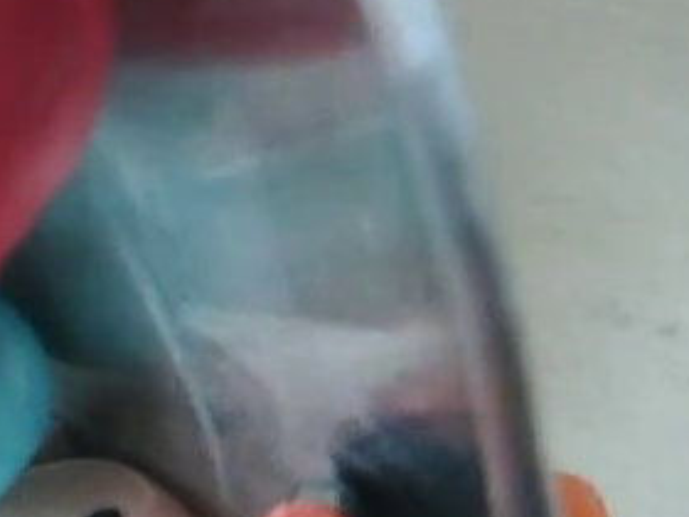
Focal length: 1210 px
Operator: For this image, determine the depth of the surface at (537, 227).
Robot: 18.4 centimeters
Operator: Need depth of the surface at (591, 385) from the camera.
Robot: 19.2 centimeters
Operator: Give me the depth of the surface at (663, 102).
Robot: 16.0 centimeters
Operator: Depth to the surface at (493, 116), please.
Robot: 17.9 centimeters
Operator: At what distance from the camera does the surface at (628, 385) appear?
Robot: 18.6 centimeters
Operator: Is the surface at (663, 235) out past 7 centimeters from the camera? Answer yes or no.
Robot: yes
